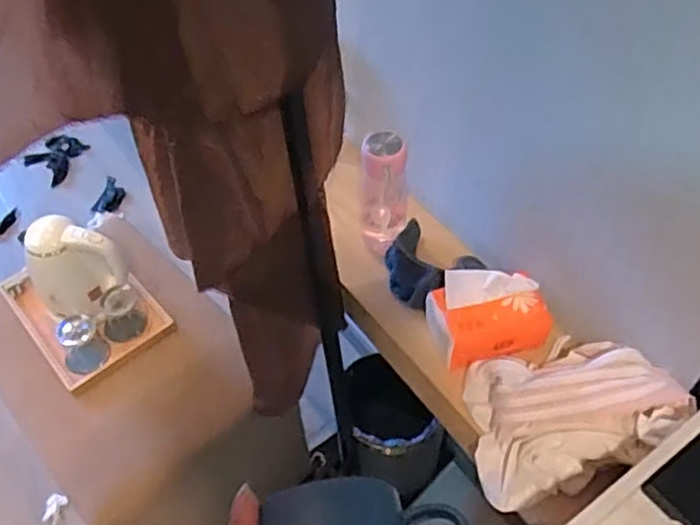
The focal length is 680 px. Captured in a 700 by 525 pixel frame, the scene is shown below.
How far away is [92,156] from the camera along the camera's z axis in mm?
2287

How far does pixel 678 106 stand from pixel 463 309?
1.133ft

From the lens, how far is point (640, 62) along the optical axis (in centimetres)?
74.4

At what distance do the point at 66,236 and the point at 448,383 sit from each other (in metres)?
0.72

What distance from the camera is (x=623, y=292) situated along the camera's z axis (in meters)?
0.86

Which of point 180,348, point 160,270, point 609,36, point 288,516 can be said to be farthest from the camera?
point 160,270

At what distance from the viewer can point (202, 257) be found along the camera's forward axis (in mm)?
886

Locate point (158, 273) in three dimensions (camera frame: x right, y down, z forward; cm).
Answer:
(-41.1, 2.4, 143.4)

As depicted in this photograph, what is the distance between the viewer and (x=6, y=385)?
4.222 feet

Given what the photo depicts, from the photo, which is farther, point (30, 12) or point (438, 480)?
point (438, 480)

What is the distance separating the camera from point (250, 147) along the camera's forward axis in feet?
2.49

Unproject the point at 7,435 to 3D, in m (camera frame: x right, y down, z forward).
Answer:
(-0.840, 0.425, 1.624)

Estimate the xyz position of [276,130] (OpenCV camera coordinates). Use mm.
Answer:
(-82, -147, 749)

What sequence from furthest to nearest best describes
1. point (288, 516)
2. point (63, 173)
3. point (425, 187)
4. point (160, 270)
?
1. point (63, 173)
2. point (160, 270)
3. point (425, 187)
4. point (288, 516)

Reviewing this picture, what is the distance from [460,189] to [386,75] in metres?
0.21

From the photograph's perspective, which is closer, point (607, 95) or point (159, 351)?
point (607, 95)

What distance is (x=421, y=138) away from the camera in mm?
1049

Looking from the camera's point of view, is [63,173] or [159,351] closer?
[159,351]

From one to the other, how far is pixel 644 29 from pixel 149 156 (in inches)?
22.60

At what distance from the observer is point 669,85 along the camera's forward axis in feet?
2.39

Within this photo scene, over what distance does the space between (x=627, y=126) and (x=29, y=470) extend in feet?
4.85

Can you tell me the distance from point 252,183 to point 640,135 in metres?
0.44

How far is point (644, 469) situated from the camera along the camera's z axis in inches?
27.18
